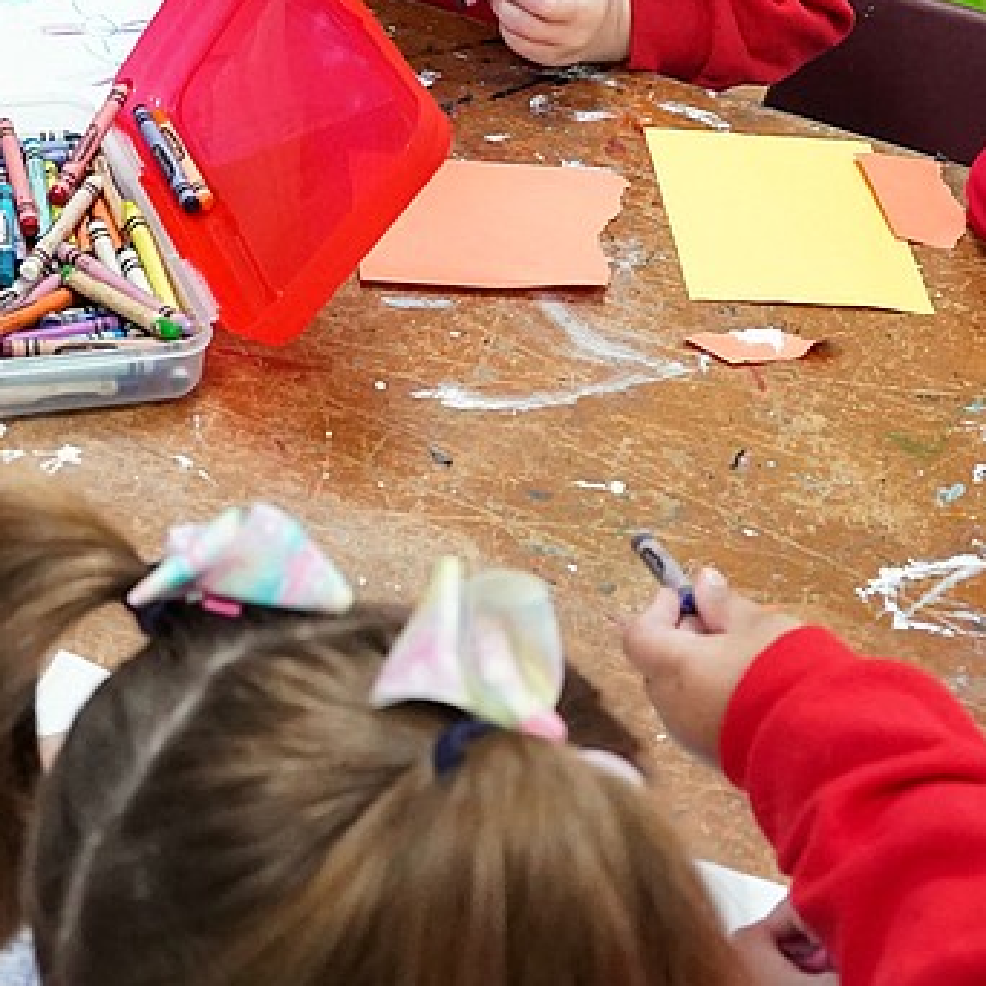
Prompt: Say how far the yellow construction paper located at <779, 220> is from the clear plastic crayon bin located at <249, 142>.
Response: 0.29 meters

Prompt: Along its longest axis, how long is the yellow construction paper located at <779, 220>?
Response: 0.16 meters

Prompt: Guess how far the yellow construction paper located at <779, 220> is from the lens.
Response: 1.90 meters

